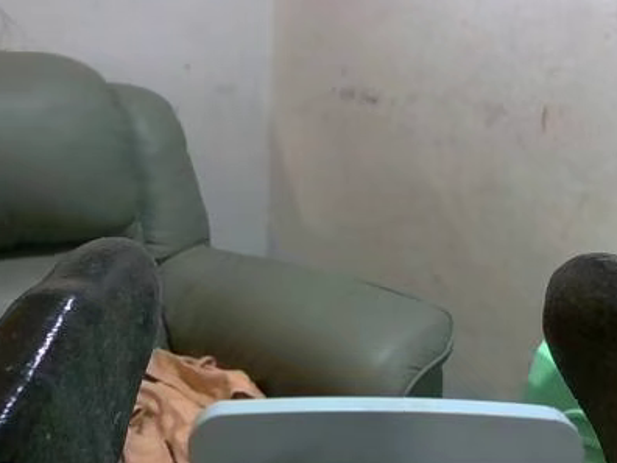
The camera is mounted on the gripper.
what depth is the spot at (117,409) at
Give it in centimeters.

8.4 cm.

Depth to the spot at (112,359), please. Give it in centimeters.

8.2 cm.

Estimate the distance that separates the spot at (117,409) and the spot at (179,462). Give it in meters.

0.814 m.

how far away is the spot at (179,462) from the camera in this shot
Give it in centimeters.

83.4 cm.

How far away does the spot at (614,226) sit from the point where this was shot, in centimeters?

103.9 cm.

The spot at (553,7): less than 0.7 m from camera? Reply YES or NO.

NO.

